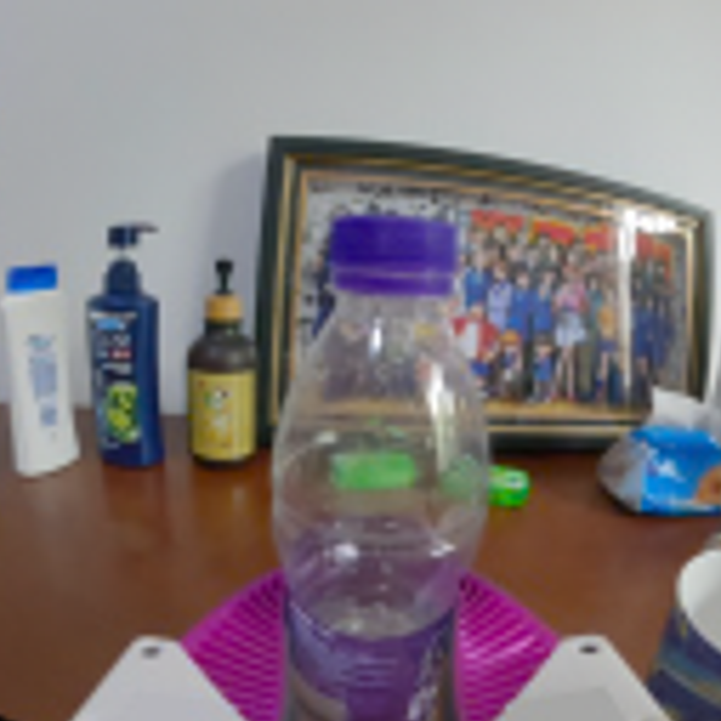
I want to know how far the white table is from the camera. not in this picture
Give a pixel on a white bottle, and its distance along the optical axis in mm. 42,371, 403 mm
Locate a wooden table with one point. 76,598
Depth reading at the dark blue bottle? 426 mm
